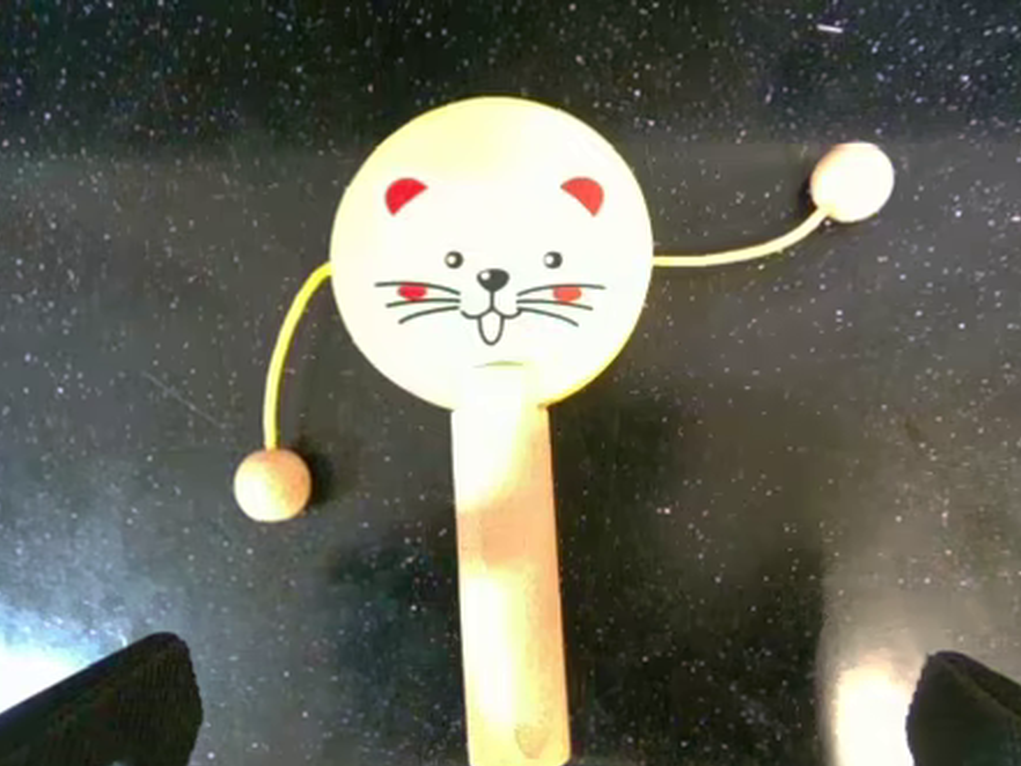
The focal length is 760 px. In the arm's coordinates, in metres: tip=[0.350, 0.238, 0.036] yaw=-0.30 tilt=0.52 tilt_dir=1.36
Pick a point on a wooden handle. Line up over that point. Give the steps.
Wooden handle: pixel (498, 420)
Where the gripper would land: (560, 634)
Offset right in the picture ≈ -0.011 m
Offset up in the picture ≈ 0.031 m
Picture right, in the arm's axes = (cos(yaw), sin(yaw)) = (cos(-0.30), sin(-0.30)) = (0.955, -0.296)
Picture up, in the arm's axes = (-sin(yaw), cos(yaw)) = (0.296, 0.955)
Move = offset right × picture right + offset up × picture up = -0.011 × (0.955, -0.296) + 0.031 × (0.296, 0.955) = (-0.001, 0.033) m
Goal = tip + move = (0.350, 0.238) + (-0.001, 0.033) = (0.349, 0.271) m
Distance to move = √((-0.001)² + 0.033²) = 0.033 m
Lined up before the move (within 0.02 m)? 0.033 ≥ 0.02, so no
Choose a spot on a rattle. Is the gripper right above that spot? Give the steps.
Rattle: pixel (489, 269)
Where the gripper would land: (560, 634)
Offset right in the picture ≈ -0.012 m
Offset up in the picture ≈ 0.054 m
Picture right, in the arm's axes = (cos(yaw), sin(yaw)) = (cos(-0.30), sin(-0.30)) = (0.955, -0.296)
Picture up, in the arm's axes = (-sin(yaw), cos(yaw)) = (0.296, 0.955)
Move = offset right × picture right + offset up × picture up = -0.012 × (0.955, -0.296) + 0.054 × (0.296, 0.955) = (0.005, 0.055) m
Goal = tip + move = (0.350, 0.238) + (0.005, 0.055) = (0.355, 0.293) m
Distance to move = √(0.005² + 0.055²) = 0.055 m
Lined up (within 0.02 m)? 0.055 ≥ 0.02, so no
